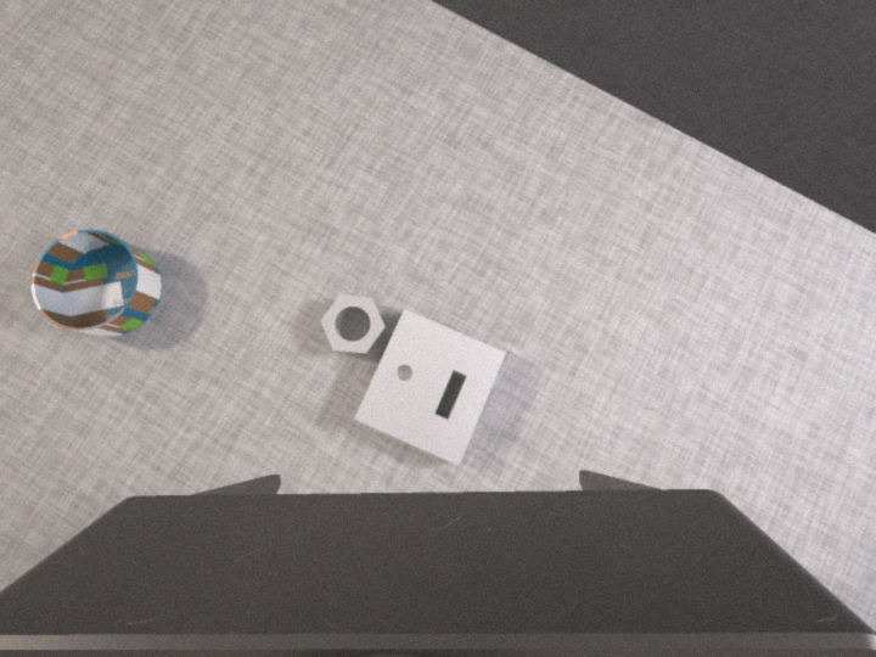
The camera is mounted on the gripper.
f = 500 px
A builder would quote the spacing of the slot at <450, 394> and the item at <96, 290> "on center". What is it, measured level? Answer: 0.212 metres
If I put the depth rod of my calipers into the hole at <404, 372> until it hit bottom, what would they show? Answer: 0.006 metres
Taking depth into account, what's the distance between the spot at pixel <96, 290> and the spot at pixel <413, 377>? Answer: 0.197 metres
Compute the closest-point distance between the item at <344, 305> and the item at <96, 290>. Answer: 0.101 metres
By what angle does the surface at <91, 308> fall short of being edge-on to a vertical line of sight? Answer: 90 deg
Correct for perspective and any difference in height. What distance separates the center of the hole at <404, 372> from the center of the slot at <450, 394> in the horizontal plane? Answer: 0.029 metres
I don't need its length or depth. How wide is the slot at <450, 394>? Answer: 0.008 metres
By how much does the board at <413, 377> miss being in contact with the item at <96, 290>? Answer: 0.138 metres
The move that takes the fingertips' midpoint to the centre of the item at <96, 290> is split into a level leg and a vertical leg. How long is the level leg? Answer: 0.210 metres
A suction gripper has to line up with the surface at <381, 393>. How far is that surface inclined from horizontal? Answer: 0 deg
